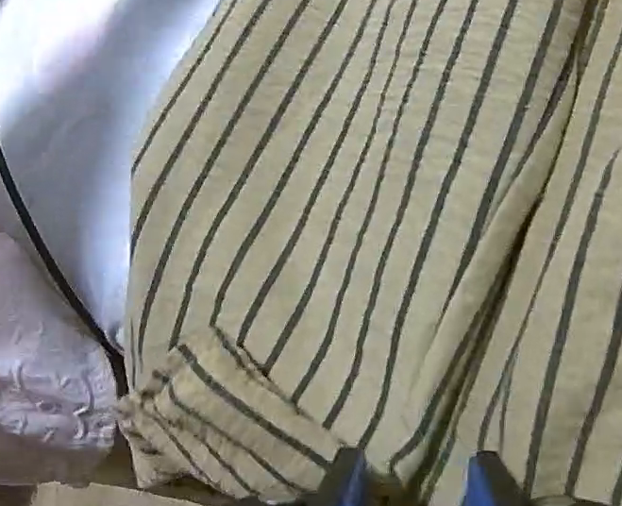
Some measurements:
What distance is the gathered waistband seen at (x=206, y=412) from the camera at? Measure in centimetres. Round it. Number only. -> 20
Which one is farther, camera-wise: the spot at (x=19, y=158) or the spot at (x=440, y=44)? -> spot at (x=19, y=158)
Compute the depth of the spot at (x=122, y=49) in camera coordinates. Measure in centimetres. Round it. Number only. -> 31
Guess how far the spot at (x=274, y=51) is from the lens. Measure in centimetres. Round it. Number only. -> 23
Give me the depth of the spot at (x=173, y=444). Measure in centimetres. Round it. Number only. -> 21
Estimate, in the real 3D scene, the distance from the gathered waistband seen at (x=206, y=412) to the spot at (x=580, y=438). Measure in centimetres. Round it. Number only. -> 11
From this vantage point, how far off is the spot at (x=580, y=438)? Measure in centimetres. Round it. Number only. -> 14
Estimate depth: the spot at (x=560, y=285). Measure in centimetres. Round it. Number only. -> 15
